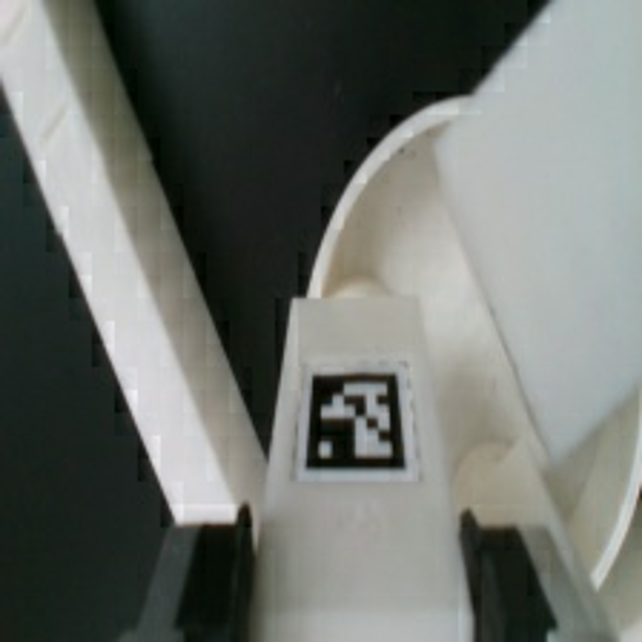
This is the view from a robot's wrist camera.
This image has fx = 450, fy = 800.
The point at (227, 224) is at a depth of 17.3 centimetres.
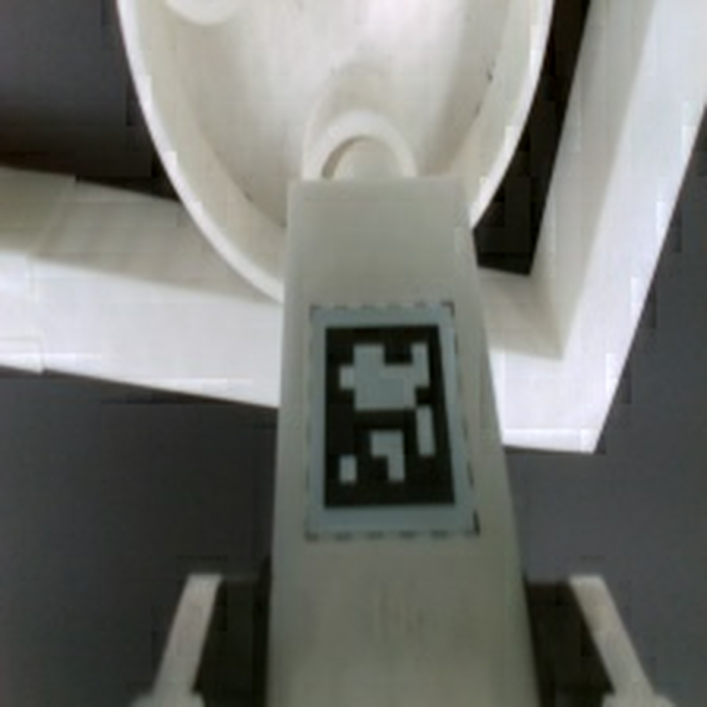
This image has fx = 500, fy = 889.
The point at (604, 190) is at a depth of 13.5 centimetres.
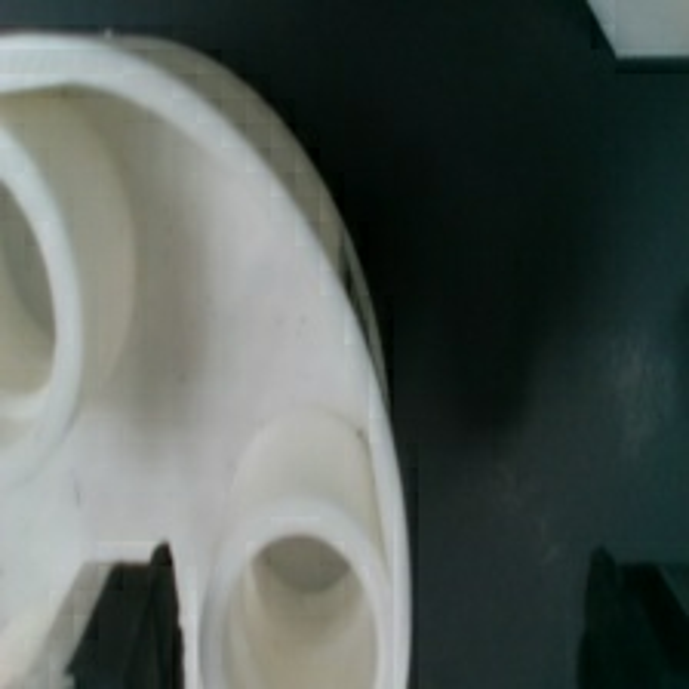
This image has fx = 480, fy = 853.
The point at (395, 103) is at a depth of 9.4 centimetres.
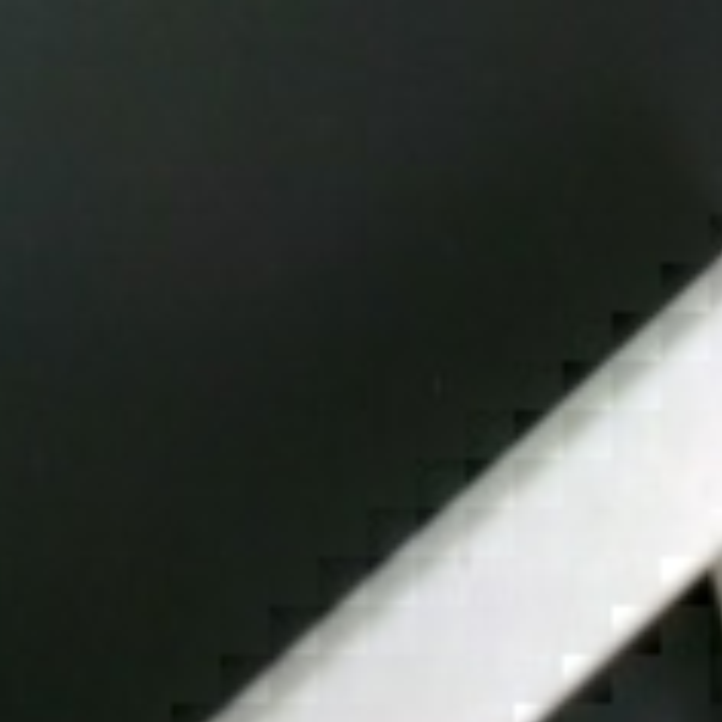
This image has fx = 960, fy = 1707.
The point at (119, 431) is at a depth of 18.7 centimetres.
